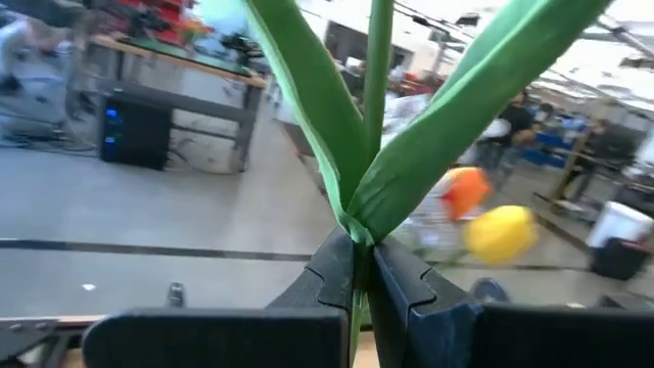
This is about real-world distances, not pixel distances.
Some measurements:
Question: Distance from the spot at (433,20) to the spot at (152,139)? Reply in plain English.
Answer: The distance of the spot at (152,139) from the spot at (433,20) is about 11.2 ft.

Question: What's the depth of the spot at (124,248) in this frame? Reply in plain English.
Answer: Along the camera's viewing axis, the spot at (124,248) is 5.9 ft out.

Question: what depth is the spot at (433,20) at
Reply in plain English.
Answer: From the viewpoint of this photo, the spot at (433,20) is 13.1 ft away.

